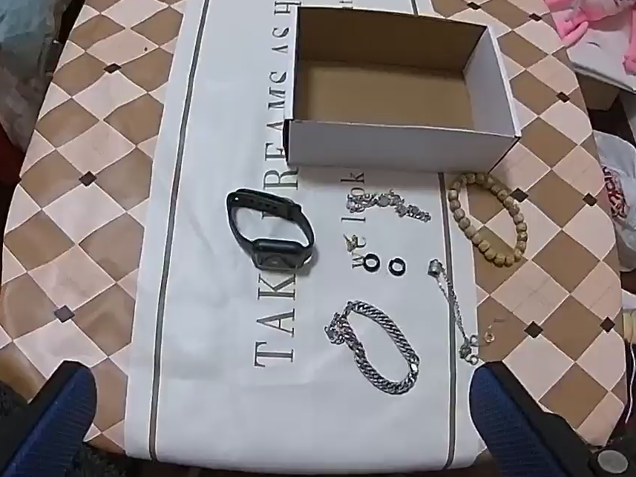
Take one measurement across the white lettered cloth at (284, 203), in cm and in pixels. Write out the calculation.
Actual span ≈ 24.9 cm
Opposite edges: (149, 200), (448, 208)
Apparent span = sqrt((448 - 149)^2 + (208 - 200)^2) = 299 px
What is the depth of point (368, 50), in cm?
39.5
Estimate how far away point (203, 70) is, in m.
0.411
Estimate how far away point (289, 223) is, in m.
0.360
